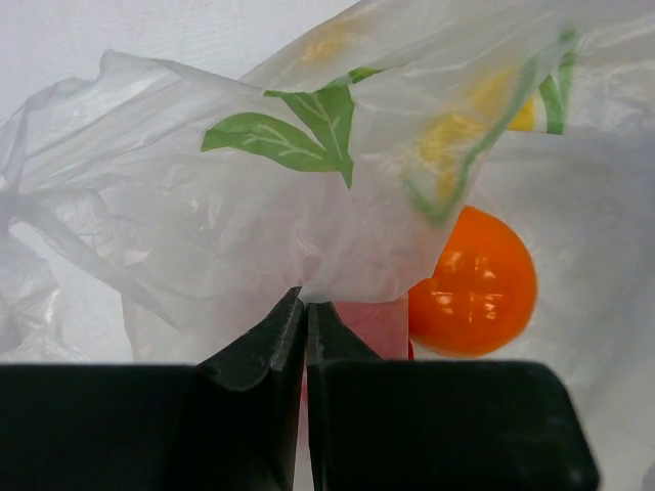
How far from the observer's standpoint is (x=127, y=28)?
0.795 feet

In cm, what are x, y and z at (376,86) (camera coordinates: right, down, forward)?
(3.1, -9.7, 24.4)

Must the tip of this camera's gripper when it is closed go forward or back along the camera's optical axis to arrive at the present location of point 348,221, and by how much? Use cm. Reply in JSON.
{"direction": "forward", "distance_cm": 8.1}

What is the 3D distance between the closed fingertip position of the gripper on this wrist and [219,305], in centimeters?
9.5

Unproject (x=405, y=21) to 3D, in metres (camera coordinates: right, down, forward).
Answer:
(0.051, -0.142, 0.252)

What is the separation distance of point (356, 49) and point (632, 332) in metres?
0.261

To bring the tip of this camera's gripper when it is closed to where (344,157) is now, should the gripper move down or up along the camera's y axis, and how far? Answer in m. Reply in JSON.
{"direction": "up", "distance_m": 0.069}

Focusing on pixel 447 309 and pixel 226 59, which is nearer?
pixel 447 309

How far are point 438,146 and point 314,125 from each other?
7.7 cm

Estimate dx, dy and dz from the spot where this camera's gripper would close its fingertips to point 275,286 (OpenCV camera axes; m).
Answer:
(-0.023, 0.007, 0.077)

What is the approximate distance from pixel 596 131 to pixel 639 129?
3.1 cm

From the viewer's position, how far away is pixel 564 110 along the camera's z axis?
0.828 ft

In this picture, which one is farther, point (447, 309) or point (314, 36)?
point (314, 36)

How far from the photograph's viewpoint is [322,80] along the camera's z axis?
24.2 centimetres

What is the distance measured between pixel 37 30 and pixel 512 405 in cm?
31.4

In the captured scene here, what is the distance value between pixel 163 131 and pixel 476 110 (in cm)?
19.2

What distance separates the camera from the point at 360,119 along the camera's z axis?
24.0 centimetres

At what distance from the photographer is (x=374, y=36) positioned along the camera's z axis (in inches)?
9.83

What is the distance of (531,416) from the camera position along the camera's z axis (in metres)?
0.030

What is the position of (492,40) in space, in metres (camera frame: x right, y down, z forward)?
(0.108, -0.132, 0.256)

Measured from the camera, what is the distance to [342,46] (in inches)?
9.74

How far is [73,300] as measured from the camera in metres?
0.225

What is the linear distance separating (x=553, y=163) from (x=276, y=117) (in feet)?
0.587

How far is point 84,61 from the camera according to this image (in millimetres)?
238

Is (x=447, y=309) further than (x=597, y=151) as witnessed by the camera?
No
